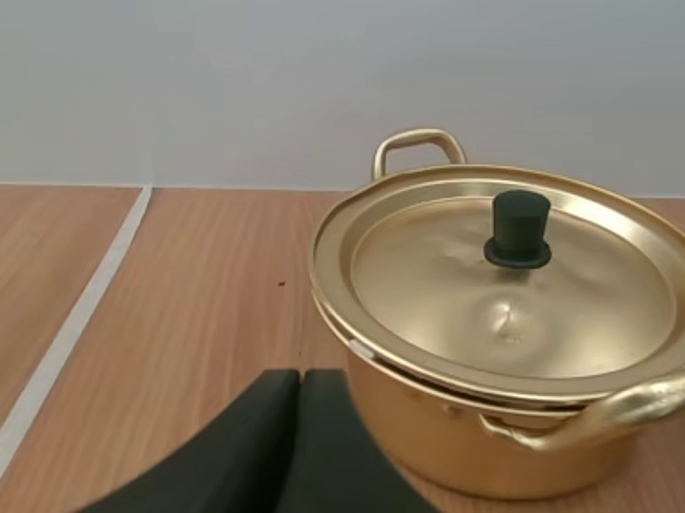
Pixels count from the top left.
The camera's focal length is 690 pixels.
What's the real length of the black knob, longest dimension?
3.2 centimeters
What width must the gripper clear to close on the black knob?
1.9 centimeters
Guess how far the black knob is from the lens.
27.6 centimeters
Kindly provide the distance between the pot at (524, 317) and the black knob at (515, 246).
3.3 centimeters
